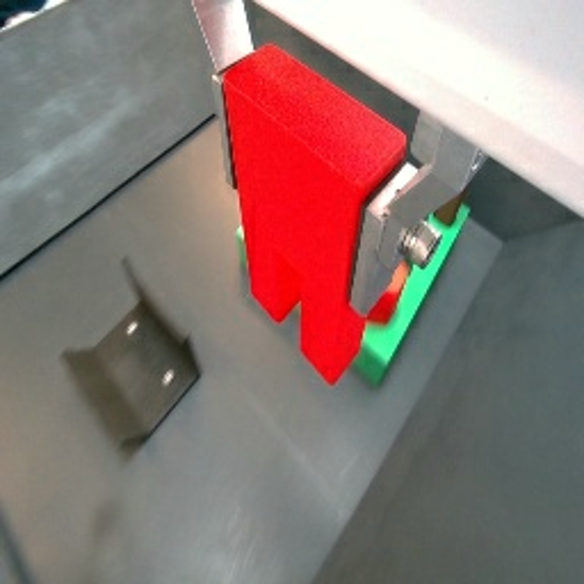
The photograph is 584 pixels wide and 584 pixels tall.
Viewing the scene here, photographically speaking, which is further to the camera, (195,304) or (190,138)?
(190,138)

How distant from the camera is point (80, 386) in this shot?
39.2 cm

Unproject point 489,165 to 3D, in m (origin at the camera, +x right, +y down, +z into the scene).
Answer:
(0.292, -0.136, 0.505)

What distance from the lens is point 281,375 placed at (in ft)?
1.441

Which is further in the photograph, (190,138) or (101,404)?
(190,138)

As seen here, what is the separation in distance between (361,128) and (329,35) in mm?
32

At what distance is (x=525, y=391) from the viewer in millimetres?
336

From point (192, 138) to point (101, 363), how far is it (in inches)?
13.51

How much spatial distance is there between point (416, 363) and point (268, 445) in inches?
7.86

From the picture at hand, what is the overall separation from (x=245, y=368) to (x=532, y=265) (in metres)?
0.380

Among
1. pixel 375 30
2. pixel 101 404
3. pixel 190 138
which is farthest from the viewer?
pixel 190 138

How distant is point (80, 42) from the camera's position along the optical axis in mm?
547

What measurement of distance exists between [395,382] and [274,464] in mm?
164

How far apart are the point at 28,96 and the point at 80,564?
18.77 inches

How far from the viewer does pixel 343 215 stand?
107mm

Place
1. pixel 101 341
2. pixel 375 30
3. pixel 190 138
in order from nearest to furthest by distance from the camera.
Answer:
pixel 375 30 < pixel 101 341 < pixel 190 138

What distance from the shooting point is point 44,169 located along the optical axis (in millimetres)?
521

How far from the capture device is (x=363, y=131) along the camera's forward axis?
110 millimetres

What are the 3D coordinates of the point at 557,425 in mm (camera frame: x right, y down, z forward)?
(228, 84, 295)

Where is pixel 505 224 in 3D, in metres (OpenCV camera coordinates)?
(0.324, -0.074, 0.520)

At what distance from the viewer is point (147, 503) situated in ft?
1.233

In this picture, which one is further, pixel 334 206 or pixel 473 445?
pixel 473 445

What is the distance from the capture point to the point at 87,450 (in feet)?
1.307
